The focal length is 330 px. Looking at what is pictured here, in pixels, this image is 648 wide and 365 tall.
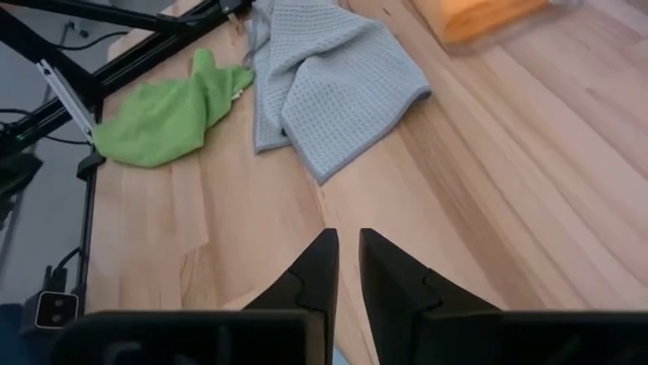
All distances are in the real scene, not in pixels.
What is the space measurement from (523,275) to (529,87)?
188mm

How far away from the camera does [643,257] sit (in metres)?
0.24

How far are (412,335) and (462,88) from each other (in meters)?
0.35

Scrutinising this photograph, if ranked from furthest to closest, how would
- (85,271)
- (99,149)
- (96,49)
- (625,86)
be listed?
(96,49) > (99,149) > (85,271) > (625,86)

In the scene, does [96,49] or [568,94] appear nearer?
[568,94]

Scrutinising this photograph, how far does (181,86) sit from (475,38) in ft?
1.37

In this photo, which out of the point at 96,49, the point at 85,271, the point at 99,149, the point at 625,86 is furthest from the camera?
the point at 96,49

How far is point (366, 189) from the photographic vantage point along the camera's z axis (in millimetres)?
343

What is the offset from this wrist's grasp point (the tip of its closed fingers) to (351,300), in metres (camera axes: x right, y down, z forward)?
(0.018, 0.087, 0.189)

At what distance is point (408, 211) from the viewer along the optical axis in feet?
1.03

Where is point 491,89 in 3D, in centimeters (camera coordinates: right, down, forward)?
(17.9, -10.0, 34.0)

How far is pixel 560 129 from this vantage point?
0.30 meters

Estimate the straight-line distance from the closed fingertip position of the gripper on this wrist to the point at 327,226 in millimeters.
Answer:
232

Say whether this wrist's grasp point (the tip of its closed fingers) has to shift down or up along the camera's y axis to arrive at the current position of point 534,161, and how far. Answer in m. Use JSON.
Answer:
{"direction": "up", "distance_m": 0.040}

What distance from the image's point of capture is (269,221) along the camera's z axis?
1.211 ft

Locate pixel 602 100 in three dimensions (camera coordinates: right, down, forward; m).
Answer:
(0.256, -0.076, 0.294)

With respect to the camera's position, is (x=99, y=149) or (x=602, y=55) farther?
(x=99, y=149)

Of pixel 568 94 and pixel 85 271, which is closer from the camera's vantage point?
pixel 568 94

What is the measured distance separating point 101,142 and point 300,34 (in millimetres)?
360

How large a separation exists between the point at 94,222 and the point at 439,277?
0.55 meters

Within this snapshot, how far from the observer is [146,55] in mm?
618

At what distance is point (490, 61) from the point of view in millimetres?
356

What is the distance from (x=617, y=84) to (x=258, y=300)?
1.258 ft

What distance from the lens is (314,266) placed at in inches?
3.01

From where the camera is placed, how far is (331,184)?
361 mm

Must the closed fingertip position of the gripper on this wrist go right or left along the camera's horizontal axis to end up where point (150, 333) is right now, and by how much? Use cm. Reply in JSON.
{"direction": "left", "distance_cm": 2.9}

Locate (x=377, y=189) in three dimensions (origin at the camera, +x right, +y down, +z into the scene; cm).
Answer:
(5.8, 0.4, 33.8)
